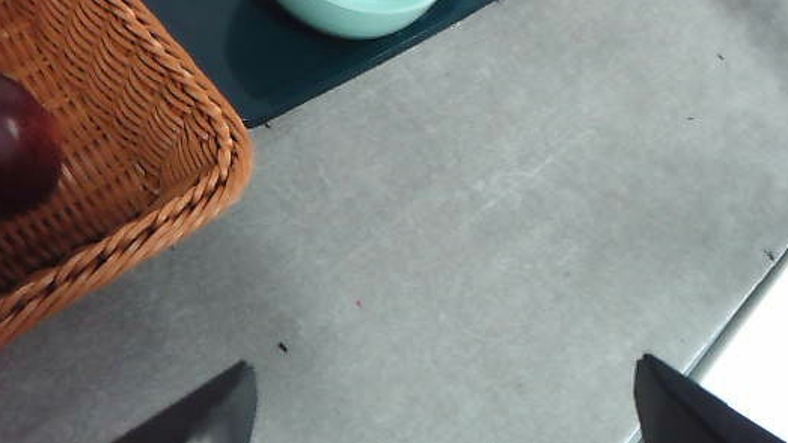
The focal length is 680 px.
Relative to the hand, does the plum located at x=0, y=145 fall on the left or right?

Left!

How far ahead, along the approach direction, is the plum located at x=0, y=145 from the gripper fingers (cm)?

14.5 centimetres.

